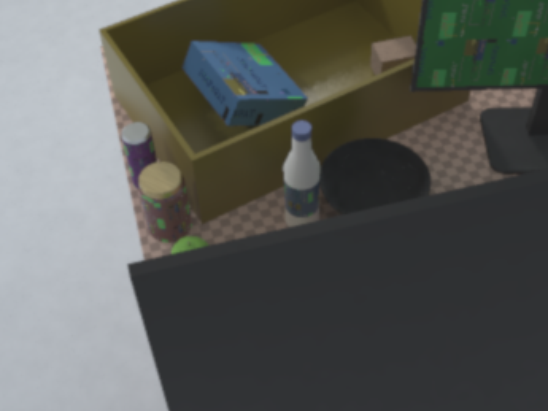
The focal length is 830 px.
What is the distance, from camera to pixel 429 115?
1.636m

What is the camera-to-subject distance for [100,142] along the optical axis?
9.258 ft

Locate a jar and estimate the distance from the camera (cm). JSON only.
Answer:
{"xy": [164, 202], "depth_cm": 138.0}

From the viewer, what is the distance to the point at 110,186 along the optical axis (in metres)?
2.693

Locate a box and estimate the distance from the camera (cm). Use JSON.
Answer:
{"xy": [242, 83], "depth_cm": 156.0}

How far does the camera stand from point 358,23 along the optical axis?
1.837 m

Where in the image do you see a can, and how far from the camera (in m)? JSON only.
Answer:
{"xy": [138, 148], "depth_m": 1.457}

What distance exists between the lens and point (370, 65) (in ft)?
5.718

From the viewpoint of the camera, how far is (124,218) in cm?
260.7

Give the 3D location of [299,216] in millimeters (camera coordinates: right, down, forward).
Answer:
(44, 19, 1445)

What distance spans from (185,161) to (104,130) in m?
1.521

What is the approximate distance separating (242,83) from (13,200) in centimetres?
137.0

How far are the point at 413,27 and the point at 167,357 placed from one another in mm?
916

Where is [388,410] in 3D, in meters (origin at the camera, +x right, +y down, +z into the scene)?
(0.205, 0.368, 1.494)

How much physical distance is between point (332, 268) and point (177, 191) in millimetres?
384

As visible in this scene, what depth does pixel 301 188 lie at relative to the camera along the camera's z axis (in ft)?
4.547

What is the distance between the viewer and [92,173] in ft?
8.958
